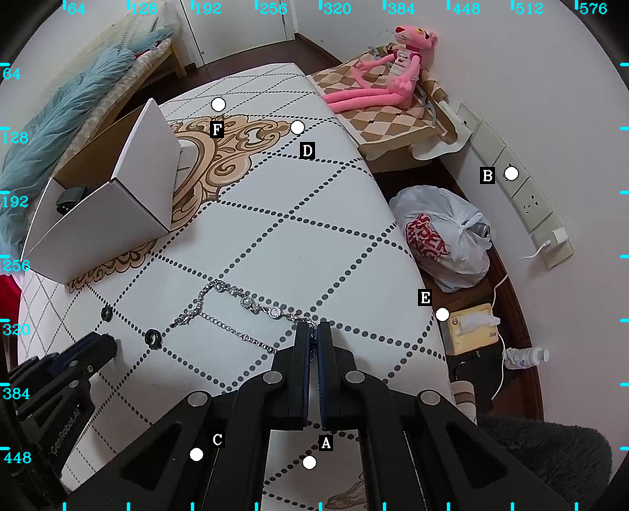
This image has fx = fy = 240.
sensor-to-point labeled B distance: 14.5 inches
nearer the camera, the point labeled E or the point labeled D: the point labeled D
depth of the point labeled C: 1.6 inches
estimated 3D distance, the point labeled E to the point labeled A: 21.0 inches
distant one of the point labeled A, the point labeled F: the point labeled F
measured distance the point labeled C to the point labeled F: 13.2 inches
